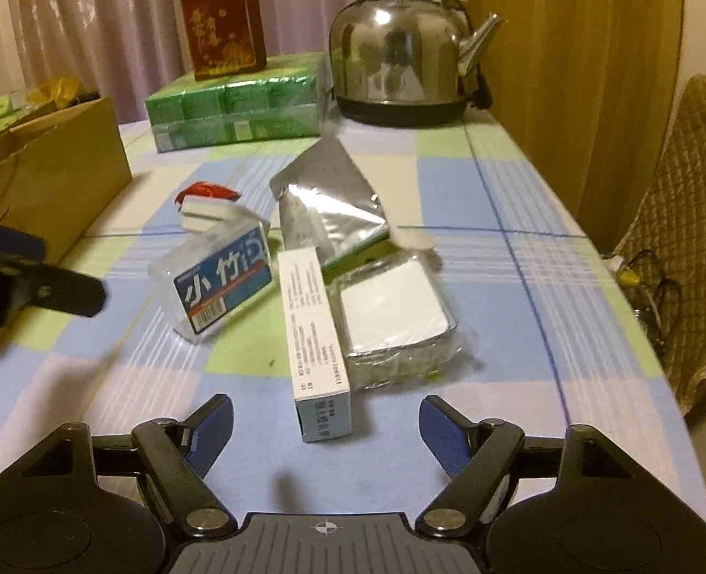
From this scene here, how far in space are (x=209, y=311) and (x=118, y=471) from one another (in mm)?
195

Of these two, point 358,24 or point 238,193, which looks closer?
point 238,193

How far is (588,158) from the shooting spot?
0.751 m

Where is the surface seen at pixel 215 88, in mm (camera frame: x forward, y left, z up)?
(506, 191, 286)

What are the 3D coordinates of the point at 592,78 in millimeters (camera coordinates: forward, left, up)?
(637, -490, 425)

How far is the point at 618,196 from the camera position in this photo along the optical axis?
798 mm

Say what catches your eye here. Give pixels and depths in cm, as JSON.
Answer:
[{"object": "cardboard box", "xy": [45, 180], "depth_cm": 31.6}, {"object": "blue label", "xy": [217, 283], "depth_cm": 26.2}, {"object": "long white carton", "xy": [316, 331], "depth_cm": 21.4}, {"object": "foil-wrapped white pack", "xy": [393, 318], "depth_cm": 22.9}]

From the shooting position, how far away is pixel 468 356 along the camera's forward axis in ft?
0.813

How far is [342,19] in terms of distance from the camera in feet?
1.817

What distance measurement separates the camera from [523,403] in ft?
0.710

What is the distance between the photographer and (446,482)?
0.182m

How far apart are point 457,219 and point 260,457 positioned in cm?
28.0

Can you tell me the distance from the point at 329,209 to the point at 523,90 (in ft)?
1.981

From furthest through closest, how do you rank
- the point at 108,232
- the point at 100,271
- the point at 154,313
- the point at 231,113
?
the point at 231,113 > the point at 108,232 > the point at 100,271 > the point at 154,313

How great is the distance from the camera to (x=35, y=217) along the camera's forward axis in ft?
1.008

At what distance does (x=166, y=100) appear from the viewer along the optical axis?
0.511 meters

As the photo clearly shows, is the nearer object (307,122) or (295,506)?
(295,506)

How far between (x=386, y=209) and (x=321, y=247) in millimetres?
111
